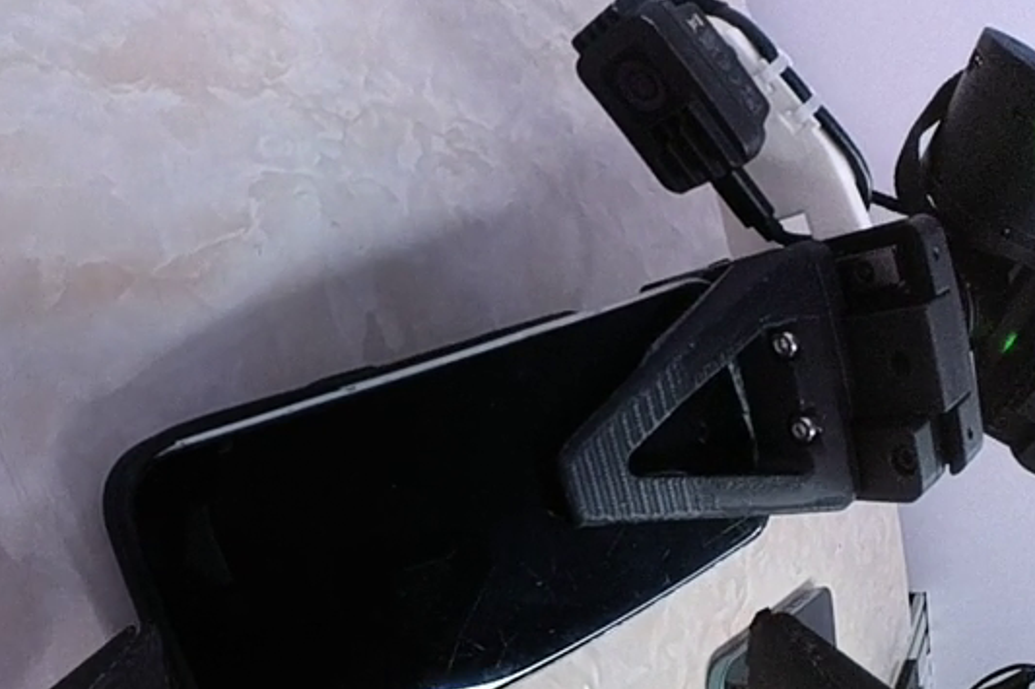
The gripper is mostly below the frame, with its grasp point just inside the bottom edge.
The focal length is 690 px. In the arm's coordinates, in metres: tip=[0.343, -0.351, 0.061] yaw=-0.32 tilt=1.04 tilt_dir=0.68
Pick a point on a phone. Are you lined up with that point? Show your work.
Phone: pixel (725, 674)
Going straight down, the gripper lands at: (346, 650)
Offset right in the image ≈ 0.194 m
Offset up in the image ≈ -0.036 m
Image right, in the arm's axes = (cos(yaw), sin(yaw)) = (cos(-0.32), sin(-0.32)) = (0.949, -0.315)
Image up, in the arm's axes = (-sin(yaw), cos(yaw)) = (0.315, 0.949)
Move = offset right × image right + offset up × image up = 0.194 × (0.949, -0.315) + (-0.036) × (0.315, 0.949) = (0.173, -0.095) m
New position = tip + move = (0.343, -0.351) + (0.173, -0.095) = (0.516, -0.446) m
Distance to move = √(0.173² + (-0.095)²) = 0.197 m
Lined up (within 0.02 m)? 0.197 ≥ 0.02, so no
